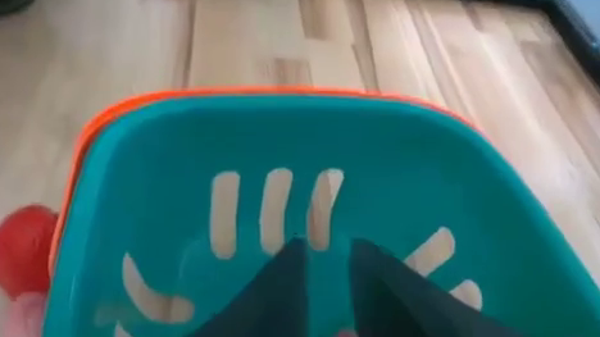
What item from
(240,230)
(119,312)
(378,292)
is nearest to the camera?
(378,292)

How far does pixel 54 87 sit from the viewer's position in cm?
27.0

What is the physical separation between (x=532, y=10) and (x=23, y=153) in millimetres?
517

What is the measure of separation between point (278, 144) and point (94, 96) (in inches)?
6.06

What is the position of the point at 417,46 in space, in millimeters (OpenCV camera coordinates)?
(108, -112, 386)

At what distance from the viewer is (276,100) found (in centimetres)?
17.7

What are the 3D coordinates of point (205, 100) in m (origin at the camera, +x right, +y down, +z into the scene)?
(-0.038, -0.027, 0.166)

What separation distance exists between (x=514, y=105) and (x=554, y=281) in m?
0.256

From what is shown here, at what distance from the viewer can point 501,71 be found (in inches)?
15.41

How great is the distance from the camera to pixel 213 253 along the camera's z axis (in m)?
0.219

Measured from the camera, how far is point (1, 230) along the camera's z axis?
0.180 m

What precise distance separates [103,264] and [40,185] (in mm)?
129

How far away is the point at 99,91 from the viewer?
0.276 metres

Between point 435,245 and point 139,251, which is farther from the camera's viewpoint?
point 435,245

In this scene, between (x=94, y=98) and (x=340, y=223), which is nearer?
(x=340, y=223)

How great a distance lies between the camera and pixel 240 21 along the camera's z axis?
0.355 m

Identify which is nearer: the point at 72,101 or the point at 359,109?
the point at 359,109

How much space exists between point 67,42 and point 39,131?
8.5 centimetres

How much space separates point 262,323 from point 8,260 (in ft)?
0.547

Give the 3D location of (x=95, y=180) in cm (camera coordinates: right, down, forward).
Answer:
(-6.3, 0.4, 12.7)

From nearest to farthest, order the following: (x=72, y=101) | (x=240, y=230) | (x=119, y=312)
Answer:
(x=119, y=312) < (x=240, y=230) < (x=72, y=101)

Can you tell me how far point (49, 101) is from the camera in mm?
262

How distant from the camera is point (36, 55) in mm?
284
